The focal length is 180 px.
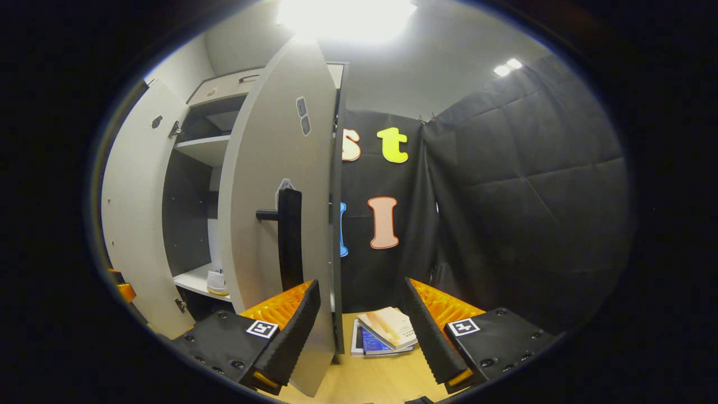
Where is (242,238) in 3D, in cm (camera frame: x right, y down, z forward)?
(-8.8, 2.8, 11.1)

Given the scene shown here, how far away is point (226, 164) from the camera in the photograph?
101mm

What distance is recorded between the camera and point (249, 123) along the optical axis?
0.361ft

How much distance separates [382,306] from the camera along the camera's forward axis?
38.23 inches

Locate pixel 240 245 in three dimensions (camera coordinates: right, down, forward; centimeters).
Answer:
(-8.8, 3.3, 10.9)

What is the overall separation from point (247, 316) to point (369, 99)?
4.640ft

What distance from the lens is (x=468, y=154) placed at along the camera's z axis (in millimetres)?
718

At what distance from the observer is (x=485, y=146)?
60.3 cm

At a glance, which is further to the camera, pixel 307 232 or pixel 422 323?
pixel 307 232

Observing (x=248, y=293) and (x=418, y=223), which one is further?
(x=418, y=223)

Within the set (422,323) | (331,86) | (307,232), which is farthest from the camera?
(331,86)

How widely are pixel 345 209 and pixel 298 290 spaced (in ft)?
2.831

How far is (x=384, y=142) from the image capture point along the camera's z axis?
1078 millimetres

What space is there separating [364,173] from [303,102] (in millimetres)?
828

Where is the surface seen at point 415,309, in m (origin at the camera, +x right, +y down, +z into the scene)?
(0.038, 0.079, 0.099)

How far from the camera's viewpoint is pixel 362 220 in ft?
3.267

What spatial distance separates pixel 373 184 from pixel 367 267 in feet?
1.792

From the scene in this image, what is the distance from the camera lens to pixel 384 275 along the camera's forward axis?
99.0 centimetres

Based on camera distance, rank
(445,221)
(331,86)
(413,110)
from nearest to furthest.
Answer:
1. (331,86)
2. (445,221)
3. (413,110)

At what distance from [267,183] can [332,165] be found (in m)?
0.226

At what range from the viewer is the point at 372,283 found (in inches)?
38.30

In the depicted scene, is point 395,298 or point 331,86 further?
point 395,298

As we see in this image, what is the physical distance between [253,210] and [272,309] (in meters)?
0.088
